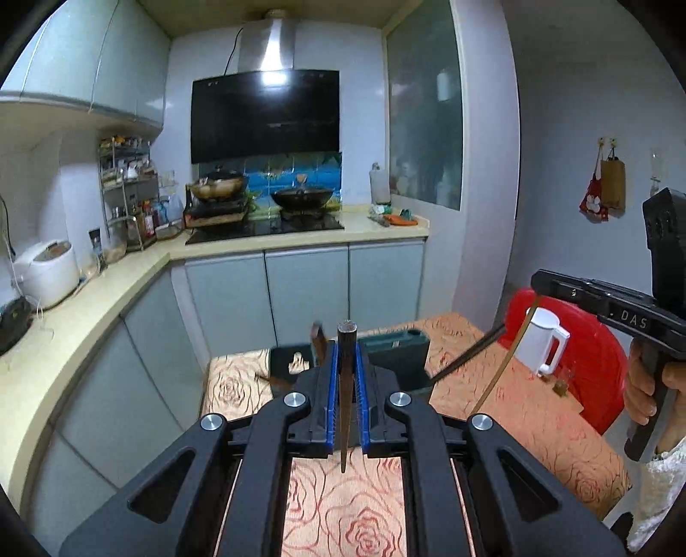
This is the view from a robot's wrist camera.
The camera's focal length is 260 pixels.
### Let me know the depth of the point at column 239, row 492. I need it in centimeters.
4.2 cm.

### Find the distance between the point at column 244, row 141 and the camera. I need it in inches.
47.5 in.

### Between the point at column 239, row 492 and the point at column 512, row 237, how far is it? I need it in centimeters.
127.2 cm.

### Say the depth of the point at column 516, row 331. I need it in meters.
0.873 m.

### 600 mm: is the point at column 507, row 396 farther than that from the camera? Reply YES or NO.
NO.

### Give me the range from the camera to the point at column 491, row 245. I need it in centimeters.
98.8 cm.

